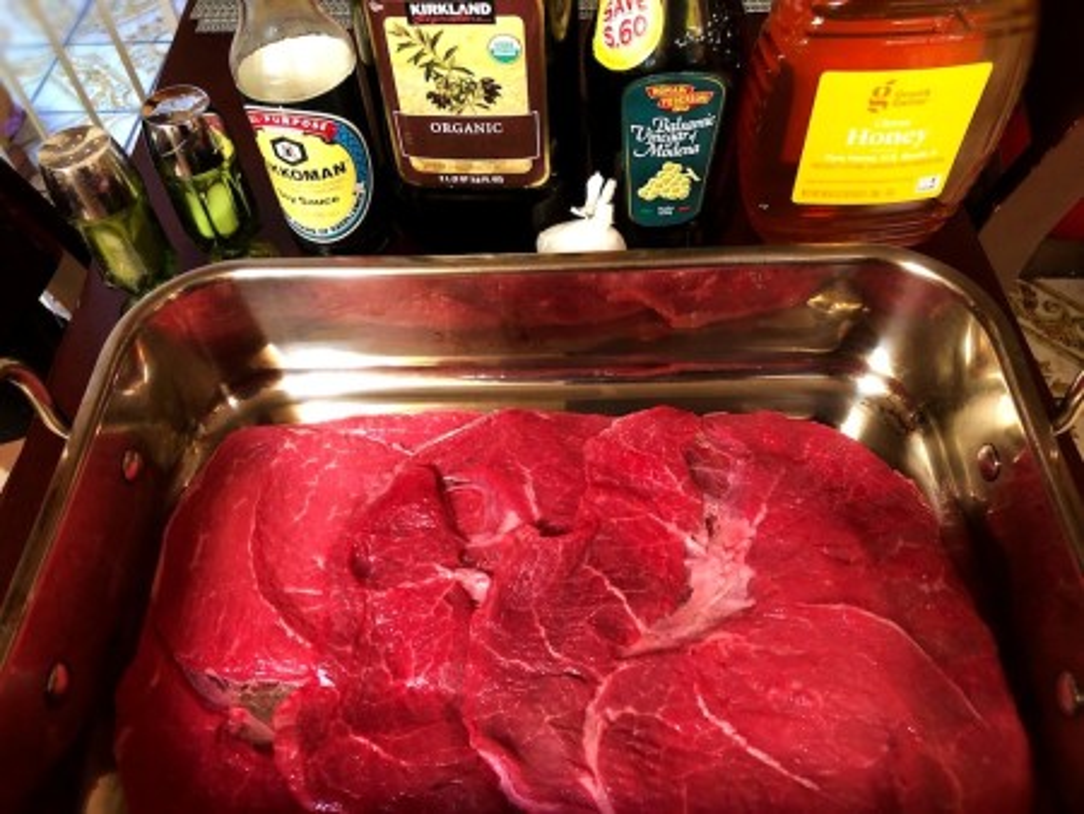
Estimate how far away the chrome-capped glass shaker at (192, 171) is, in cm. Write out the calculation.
Endpoints: (164, 87), (241, 256)
True span ≈ 8.7 cm
Span in the image = √((241 - 164)² + (256 - 87)²) = 186 px
Focal length ≈ 940 px
Depth = focal length × true span / span in the image = 940 × 8.7 / 186 = 44.0 cm
